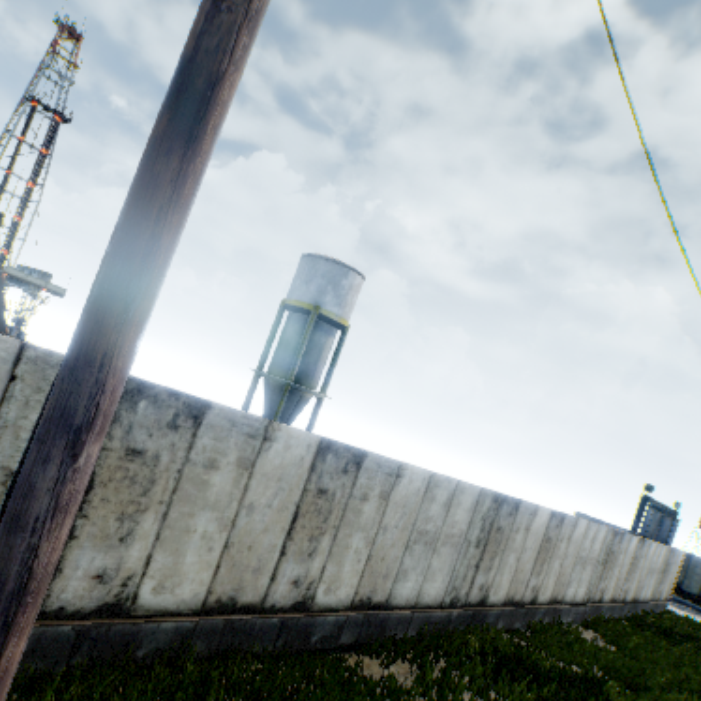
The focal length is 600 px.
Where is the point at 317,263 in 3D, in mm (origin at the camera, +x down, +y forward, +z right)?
(-5016, 35248, -2082)

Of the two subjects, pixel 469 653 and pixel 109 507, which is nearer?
pixel 109 507

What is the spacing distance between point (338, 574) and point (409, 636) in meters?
3.57

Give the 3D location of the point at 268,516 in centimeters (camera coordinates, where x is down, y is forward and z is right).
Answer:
(254, 894, -127)

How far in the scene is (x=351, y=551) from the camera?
1075cm

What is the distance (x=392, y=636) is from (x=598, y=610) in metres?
15.1

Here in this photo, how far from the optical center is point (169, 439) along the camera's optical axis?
24.0 ft

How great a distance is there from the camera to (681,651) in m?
23.4

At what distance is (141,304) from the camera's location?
75.9 inches

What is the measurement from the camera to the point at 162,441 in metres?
7.24

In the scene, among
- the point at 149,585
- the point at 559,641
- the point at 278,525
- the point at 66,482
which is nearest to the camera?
the point at 66,482

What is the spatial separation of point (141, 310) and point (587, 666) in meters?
18.1

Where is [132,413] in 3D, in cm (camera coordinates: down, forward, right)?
(75, 685, -260)

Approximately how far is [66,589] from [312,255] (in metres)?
30.1

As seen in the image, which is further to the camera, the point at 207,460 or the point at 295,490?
the point at 295,490

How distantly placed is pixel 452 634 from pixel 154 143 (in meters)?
14.2

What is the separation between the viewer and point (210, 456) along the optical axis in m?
7.87

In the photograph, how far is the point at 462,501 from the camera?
13.6m

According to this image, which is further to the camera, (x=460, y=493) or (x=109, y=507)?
(x=460, y=493)

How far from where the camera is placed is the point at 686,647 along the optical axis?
2447cm

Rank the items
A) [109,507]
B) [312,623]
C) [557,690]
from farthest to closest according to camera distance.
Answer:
[557,690] > [312,623] > [109,507]

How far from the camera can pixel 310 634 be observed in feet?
33.6

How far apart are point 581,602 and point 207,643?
1794 cm
